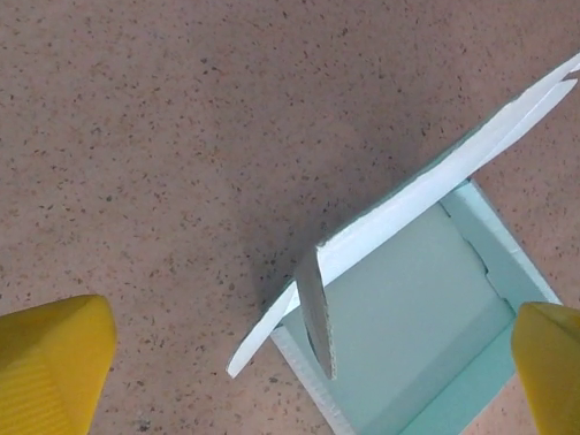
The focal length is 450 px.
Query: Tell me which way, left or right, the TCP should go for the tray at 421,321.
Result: Right
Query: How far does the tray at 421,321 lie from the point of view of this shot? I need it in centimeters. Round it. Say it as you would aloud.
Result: Twenty-nine centimetres
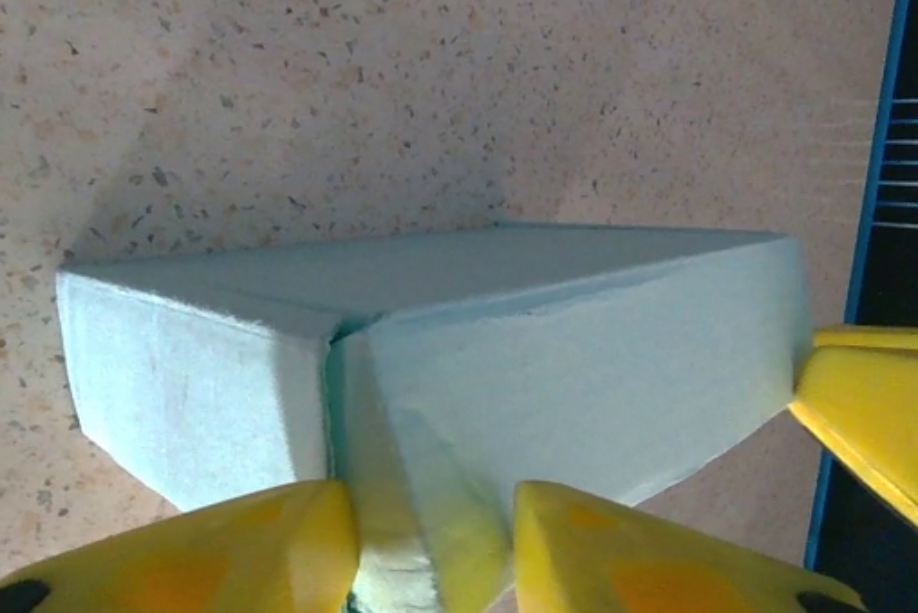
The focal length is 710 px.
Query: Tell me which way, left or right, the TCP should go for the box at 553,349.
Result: Right
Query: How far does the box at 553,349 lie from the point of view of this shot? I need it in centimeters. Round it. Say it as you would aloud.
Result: Eleven centimetres
